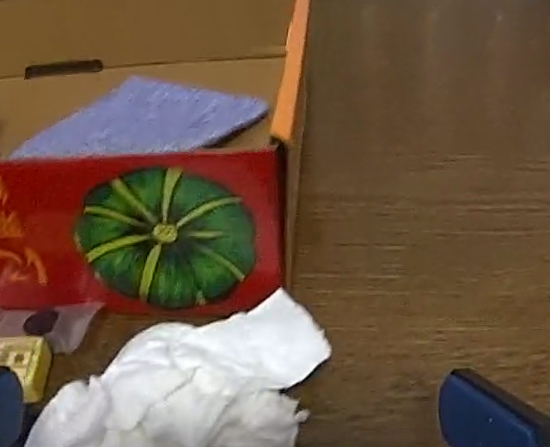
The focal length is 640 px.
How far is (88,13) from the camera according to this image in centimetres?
38.5

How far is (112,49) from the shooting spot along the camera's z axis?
0.400 m

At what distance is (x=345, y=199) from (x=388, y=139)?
0.057m

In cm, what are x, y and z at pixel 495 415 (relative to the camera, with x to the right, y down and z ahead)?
(4.1, 3.5, 10.9)

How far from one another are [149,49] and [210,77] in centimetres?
5.1

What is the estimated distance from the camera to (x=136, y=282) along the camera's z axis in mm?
215

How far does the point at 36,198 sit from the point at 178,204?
47 millimetres

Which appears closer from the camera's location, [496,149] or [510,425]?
[510,425]

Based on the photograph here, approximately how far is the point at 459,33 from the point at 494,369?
1.005ft

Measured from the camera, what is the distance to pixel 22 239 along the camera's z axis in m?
0.207

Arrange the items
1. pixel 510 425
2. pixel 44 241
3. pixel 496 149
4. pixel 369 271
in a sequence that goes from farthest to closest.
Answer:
pixel 496 149 → pixel 369 271 → pixel 44 241 → pixel 510 425

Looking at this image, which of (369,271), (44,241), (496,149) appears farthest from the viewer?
(496,149)

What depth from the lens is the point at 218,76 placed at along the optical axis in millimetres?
382

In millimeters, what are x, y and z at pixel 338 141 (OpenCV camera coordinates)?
(32, -41, 321)

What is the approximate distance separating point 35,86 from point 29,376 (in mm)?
260

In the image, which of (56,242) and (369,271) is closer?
(56,242)

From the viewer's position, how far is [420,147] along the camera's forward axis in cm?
31.2

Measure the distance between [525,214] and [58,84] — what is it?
0.296m

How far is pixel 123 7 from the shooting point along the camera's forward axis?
381 mm

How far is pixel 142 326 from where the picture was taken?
223 mm

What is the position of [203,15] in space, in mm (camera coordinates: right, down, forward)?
(-44, -129, 384)

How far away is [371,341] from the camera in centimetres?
21.5
